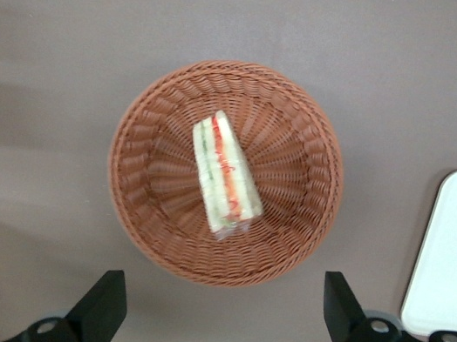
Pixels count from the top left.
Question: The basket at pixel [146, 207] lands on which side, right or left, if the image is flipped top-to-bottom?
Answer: left

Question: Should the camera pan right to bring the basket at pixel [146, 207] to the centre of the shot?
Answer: no

